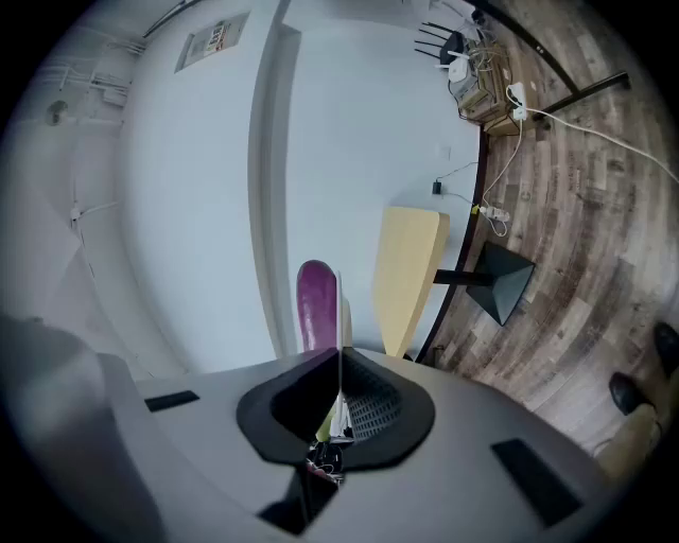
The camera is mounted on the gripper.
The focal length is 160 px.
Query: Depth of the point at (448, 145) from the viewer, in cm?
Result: Its depth is about 76 centimetres.
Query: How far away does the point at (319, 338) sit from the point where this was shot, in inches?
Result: Roughly 5 inches.
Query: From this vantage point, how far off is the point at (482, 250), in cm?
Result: 91 centimetres or so.
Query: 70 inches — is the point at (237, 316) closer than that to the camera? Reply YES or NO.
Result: YES
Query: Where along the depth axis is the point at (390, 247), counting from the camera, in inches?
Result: 31 inches or so.
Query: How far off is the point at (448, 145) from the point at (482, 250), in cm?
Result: My estimate is 75 centimetres.
